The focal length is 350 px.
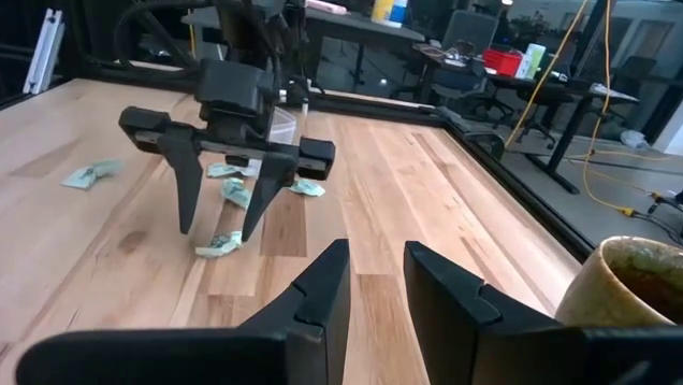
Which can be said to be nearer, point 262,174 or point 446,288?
point 446,288

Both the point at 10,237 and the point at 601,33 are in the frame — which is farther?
the point at 601,33

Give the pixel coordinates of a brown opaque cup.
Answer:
(633, 284)

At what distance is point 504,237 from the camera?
1.380ft

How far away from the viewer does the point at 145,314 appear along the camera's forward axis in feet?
0.806

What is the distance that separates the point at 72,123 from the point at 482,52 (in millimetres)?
3028

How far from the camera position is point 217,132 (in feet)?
0.995

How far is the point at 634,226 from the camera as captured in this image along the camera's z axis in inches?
108.95

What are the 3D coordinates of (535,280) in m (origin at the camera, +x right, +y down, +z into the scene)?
(0.203, 0.092, 0.357)

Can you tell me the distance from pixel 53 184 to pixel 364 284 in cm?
32.8

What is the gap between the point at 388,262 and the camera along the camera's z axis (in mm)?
342

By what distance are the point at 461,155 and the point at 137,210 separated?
1.720 feet

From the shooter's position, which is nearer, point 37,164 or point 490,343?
point 490,343

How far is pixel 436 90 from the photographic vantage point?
3.141m

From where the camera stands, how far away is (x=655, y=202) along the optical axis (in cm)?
327.9

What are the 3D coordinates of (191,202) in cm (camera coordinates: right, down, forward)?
(-12.6, 0.9, 29.5)

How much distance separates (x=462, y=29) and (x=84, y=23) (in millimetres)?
3088

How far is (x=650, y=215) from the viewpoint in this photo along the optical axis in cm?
301.2
